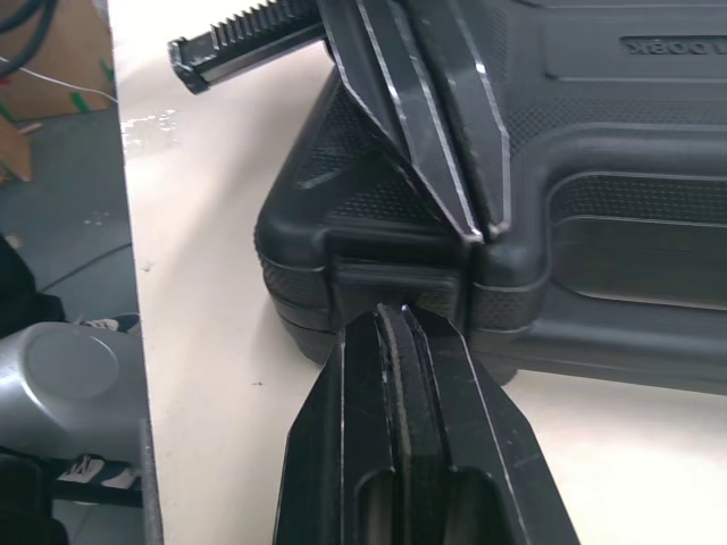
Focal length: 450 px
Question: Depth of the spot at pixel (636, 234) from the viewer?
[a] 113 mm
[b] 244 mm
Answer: a

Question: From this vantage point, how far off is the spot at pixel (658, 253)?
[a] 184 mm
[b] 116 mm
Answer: b

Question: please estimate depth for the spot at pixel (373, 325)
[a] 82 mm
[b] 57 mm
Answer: a

